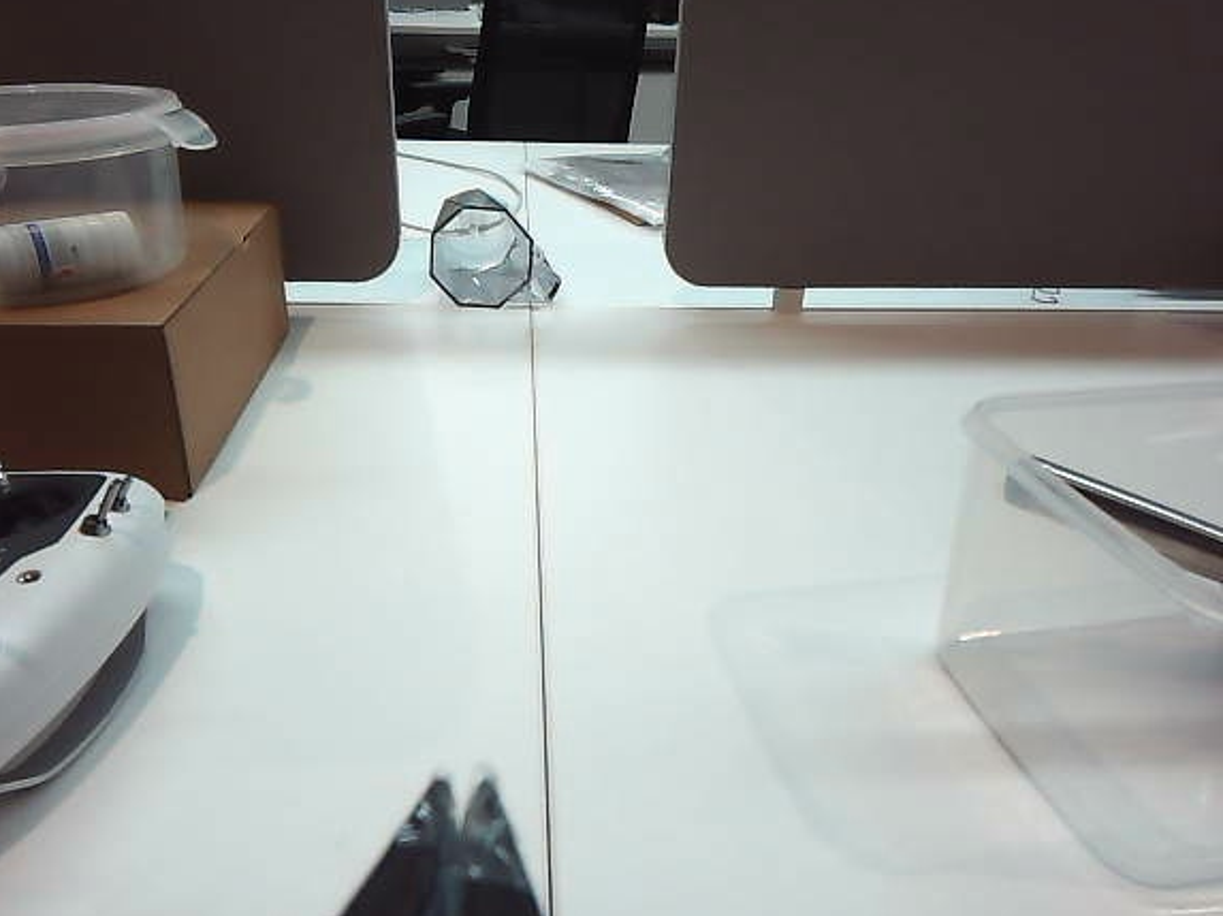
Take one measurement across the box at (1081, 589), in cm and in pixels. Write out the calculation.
Actual size ~ 15.4 cm
Opposite edges: (1081, 393), (1081, 838)
Size in the image = 838 - 393 = 445 px
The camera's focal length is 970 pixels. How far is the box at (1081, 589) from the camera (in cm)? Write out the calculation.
Depth = focal length * actual size / size in the image = 970 * 15.4 / 445 = 33.6 cm
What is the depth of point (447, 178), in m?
1.13
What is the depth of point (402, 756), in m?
0.33
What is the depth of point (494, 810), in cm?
31.0
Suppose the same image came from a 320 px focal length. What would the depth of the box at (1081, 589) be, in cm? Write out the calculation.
Depth = focal length * actual size / size in the image = 320 * 15.4 / 445 = 11.1 cm
